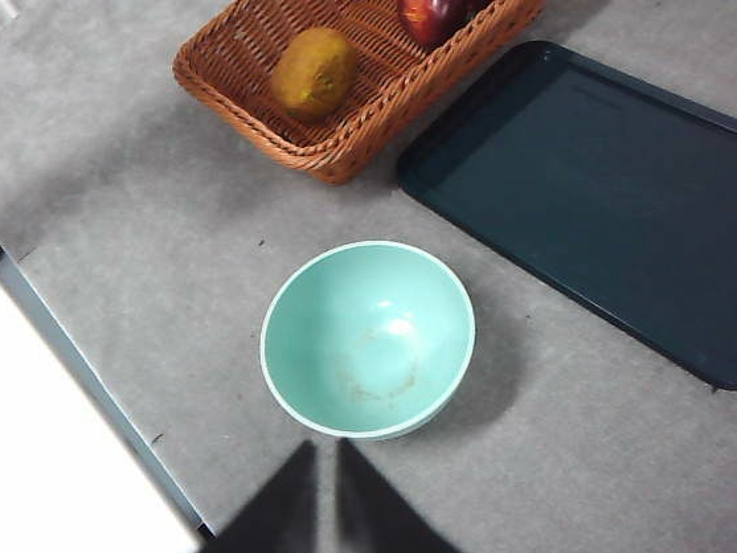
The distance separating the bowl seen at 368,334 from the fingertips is 265mm.
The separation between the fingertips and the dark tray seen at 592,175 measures 346mm.
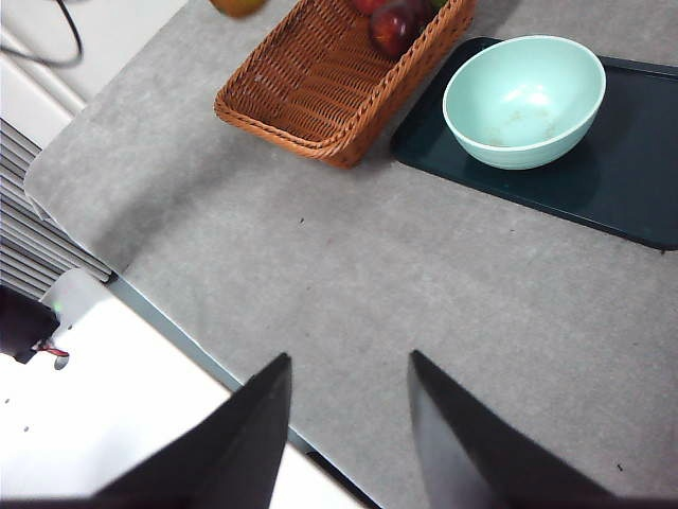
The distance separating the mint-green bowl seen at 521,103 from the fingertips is 376mm.
